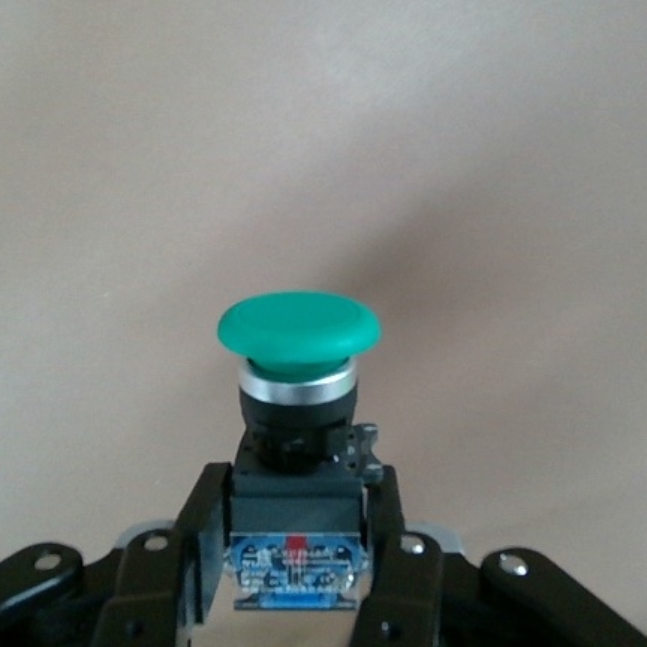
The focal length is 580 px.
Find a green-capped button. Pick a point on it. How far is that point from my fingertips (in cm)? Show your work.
Where the fingertips would meet: at (302, 500), depth ≈ 16.4 cm
Green-capped button: at (298, 336), depth ≈ 13.6 cm
Ahead = object depth − fingertip depth = 13.6 − 16.4 = -2.8 cm
Right of the fingertips ≈ 0.1 cm
Down from the fingertips ≈ -4.9 cm
Total distance = √(ahead² + right² + down²) = √((-2.8)² + 0.1² + (-4.9)²) = 5.6 cm
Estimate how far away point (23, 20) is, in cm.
38.7
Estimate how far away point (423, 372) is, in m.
0.440
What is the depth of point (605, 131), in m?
0.382
